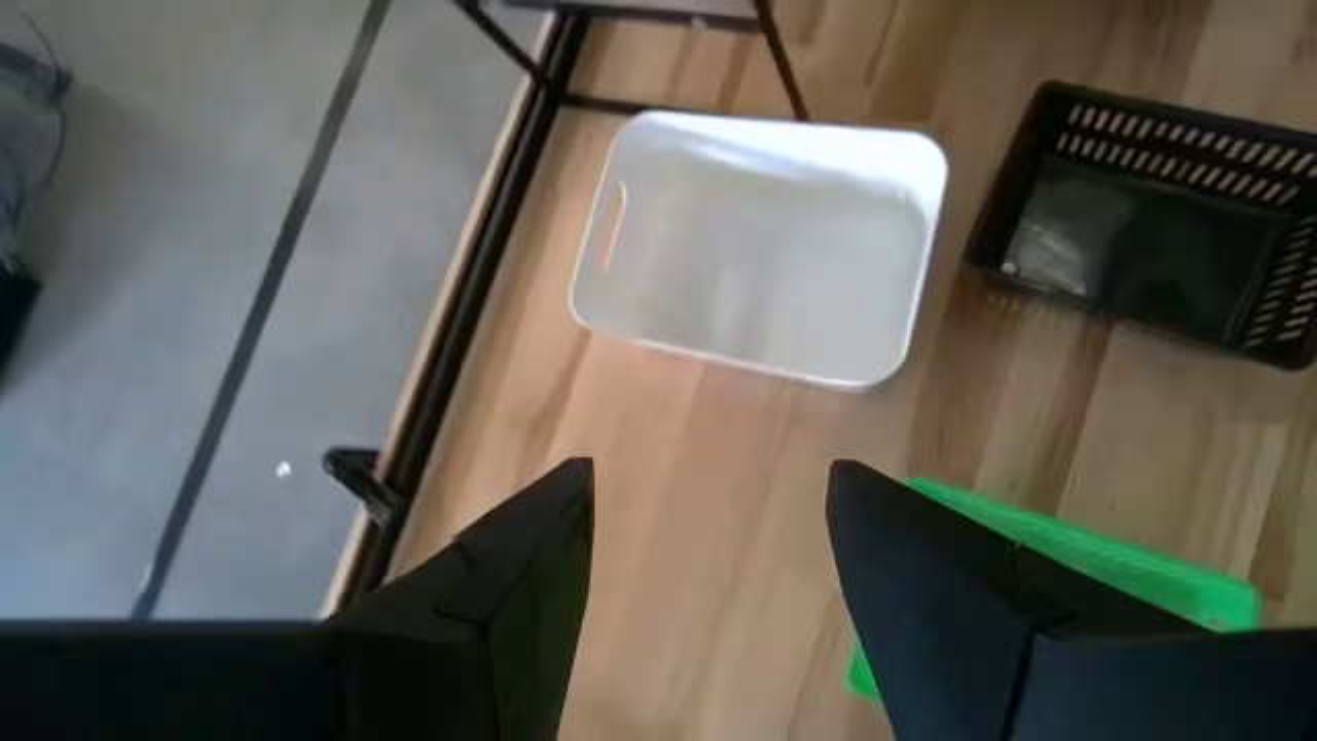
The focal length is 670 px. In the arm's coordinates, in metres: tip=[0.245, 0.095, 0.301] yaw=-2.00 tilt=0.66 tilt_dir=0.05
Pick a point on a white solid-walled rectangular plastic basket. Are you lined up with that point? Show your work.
White solid-walled rectangular plastic basket: pixel (752, 266)
Spot straight below the gripper: (860, 517)
Error right in the image ≈ -0.059 m
Error up in the image ≈ 0.167 m
Image right, in the arm's axes = (cos(yaw), sin(yaw)) = (cos(-2.00), sin(-2.00)) = (-0.416, -0.909)
Image up, in the arm's axes = (-sin(yaw), cos(yaw)) = (0.909, -0.416)
Move = error right · image right + error up · image up = -0.059 · (-0.416, -0.909) + 0.167 · (0.909, -0.416) = (0.176, -0.016) m
Target = tip + move = (0.245, 0.095) + (0.176, -0.016) = (0.421, 0.079) m
Distance to move = √(0.176² + (-0.016)²) = 0.177 m
Lined up (within 0.02 m)? 0.177 ≥ 0.02, so no
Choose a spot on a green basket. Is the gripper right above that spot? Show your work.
Green basket: pixel (1196, 593)
Spot straight below the gripper: (860, 517)
Error right in the image ≈ 0.153 m
Error up in the image ≈ -0.039 m
Image right, in the arm's axes = (cos(yaw), sin(yaw)) = (cos(-2.00), sin(-2.00)) = (-0.416, -0.909)
Image up, in the arm's axes = (-sin(yaw), cos(yaw)) = (0.909, -0.416)
Move = error right · image right + error up · image up = 0.153 · (-0.416, -0.909) + (-0.039) · (0.909, -0.416) = (-0.099, -0.123) m
Target = tip + move = (0.245, 0.095) + (-0.099, -0.123) = (0.146, -0.028) m
Distance to move = √((-0.099)² + (-0.123)²) = 0.158 m
Lined up (within 0.02 m)? 0.158 ≥ 0.02, so no
